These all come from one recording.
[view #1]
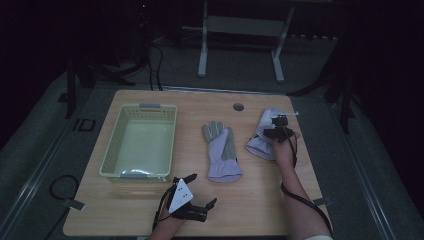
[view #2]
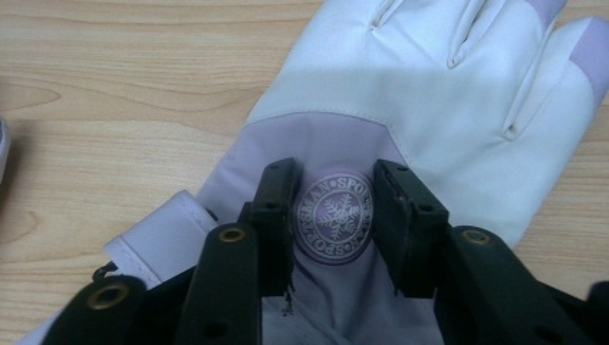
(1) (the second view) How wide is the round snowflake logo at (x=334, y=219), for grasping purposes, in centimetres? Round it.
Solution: 2 centimetres
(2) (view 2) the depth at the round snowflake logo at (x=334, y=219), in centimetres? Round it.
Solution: 10 centimetres
